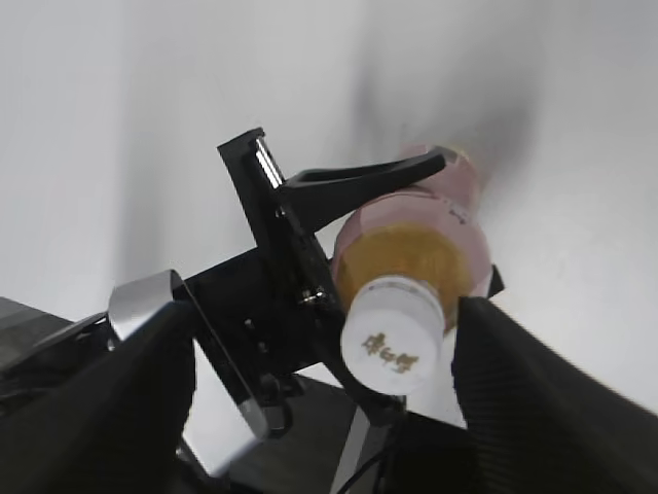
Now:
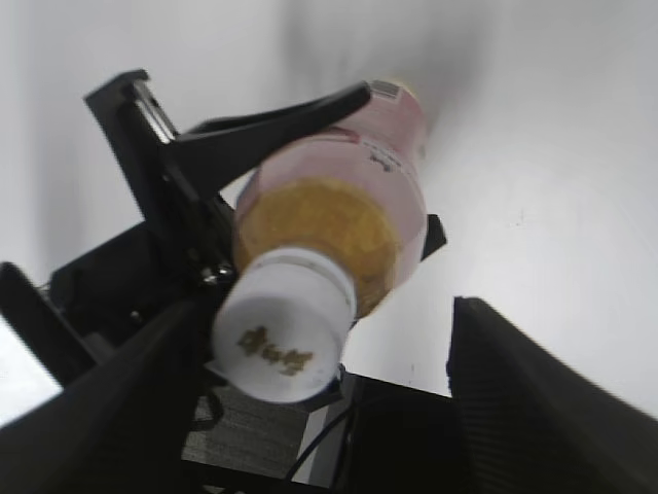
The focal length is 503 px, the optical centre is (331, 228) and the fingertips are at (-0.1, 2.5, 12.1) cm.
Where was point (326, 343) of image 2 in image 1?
[428, 349]
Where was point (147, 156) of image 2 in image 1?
[262, 197]
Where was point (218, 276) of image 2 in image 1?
[315, 297]
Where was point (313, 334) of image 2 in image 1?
[419, 342]
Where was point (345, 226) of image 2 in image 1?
[434, 263]
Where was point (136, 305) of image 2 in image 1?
[249, 314]
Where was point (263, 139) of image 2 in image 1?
[359, 190]
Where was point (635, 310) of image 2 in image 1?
out of view
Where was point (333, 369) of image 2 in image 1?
[433, 370]
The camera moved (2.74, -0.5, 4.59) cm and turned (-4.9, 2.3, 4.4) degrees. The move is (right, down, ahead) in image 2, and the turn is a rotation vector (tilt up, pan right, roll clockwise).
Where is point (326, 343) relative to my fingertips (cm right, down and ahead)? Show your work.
Match in image 1: (428, 349)
Lens distortion: small
Without the rotation = (428, 349) rotated by (4.9, -2.3, -4.4) degrees = (413, 297)
Disparity in x = 413 - 326 = 87 px
Pixels from centre = 413 - 331 = 82 px
Depth = (focal length * move right - pixels from centre * move ahead) / disparity = (503 * 2.74 - 82 * 4.59) / 87 = (1378.22 - 376.38) / 87 = 1001.84 / 87 = 11.5 cm
Right of the camera = (x - centre x) * depth / focal length = (326 - 331) * 11.5 / 503 = -0.1 cm
Down from the camera = (y - centre y) * depth / focal length = (343 - 228) * 11.5 / 503 = 2.6 cm
From the fingertips = (right, down, depth) - fingertips = (-0.1, 2.6, 11.5) - (-0.1, 2.5, 12.1) = (0.0, 0.1, -0.6) cm
Is that point where the fingertips would close? yes
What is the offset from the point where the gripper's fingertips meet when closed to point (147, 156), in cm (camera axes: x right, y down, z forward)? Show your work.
Match in image 1: (262, 197)
Lens distortion: small
Without the rotation = (262, 197) rotated by (4.9, -2.3, -4.4) degrees = (237, 159)
Disparity in x = 237 - 147 = 90 px
Pixels from centre = 237 - 331 = -94 px
Depth = (focal length * move right - pixels from centre * move ahead) / disparity = (503 * 2.74 - (-94) * 4.59) / 90 = (1378.22 - (-431.46)) / 90 = 1809.68 / 90 = 20.1 cm
Right of the camera = (x - centre x) * depth / focal length = (147 - 331) * 20.1 / 503 = -7.4 cm
Down from the camera = (y - centre y) * depth / focal length = (156 - 228) * 20.1 / 503 = -2.9 cm
From the fingertips = (right, down, depth) - fingertips = (-7.4, -2.9, 20.1) - (-0.1, 2.5, 12.1) = (-7.3, -5.4, 8.0) cm
Is that point where the fingertips would close? no
